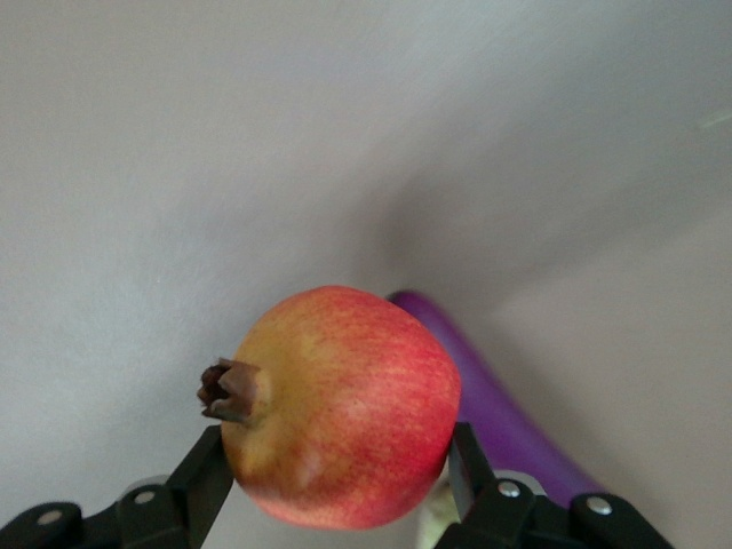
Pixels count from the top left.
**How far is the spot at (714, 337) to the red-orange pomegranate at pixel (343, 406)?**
~22.3 cm

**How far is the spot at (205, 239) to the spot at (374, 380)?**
~14.9 cm

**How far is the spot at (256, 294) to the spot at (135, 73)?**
~11.9 cm

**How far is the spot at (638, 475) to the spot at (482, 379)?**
~15.7 cm

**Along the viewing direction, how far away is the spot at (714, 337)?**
~23.1 cm

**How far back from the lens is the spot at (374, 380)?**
~11.6 cm

